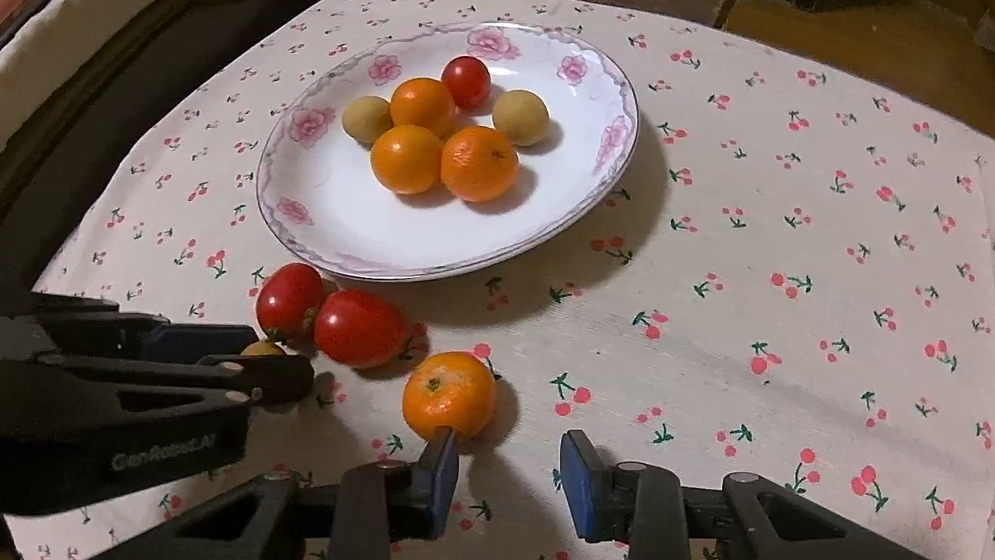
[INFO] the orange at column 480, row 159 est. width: 3.3 cm
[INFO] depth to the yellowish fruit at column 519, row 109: 22.8 cm
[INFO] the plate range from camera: 24.2 cm
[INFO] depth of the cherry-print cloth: 19.4 cm
